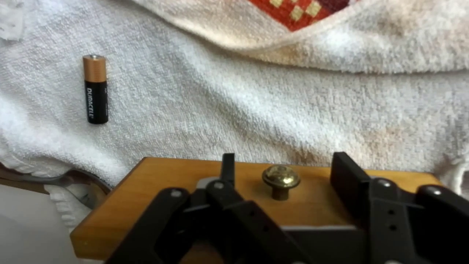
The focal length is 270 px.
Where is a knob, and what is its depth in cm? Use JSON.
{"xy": [281, 177], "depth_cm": 15.3}
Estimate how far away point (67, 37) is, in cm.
18.6
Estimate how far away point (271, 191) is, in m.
0.162
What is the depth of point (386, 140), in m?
0.175
